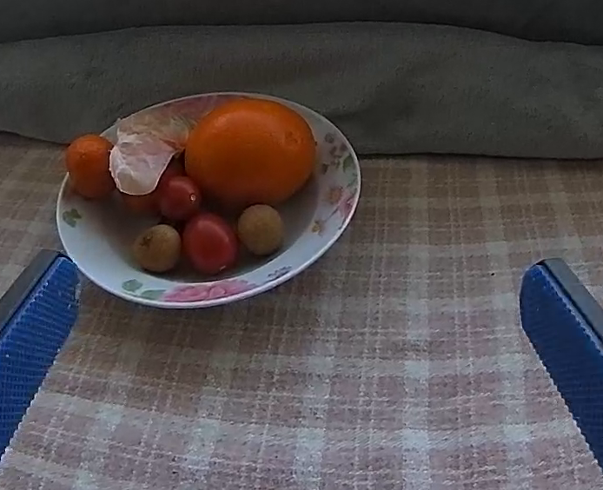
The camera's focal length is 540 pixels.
[request] camera to pixel (74, 385) distance pls
a) 25.3 cm
b) 2.4 cm
c) 11.5 cm
d) 5.2 cm
[reply] a) 25.3 cm
[request] Tell me the distance from the viewpoint to pixel (458, 158).
a) 20.6 cm
b) 35.4 cm
c) 60.9 cm
[reply] b) 35.4 cm
[request] Estimate how far from the lens pixel (317, 189) is.
a) 31.2 cm
b) 15.2 cm
c) 64.2 cm
d) 131.9 cm
[reply] a) 31.2 cm
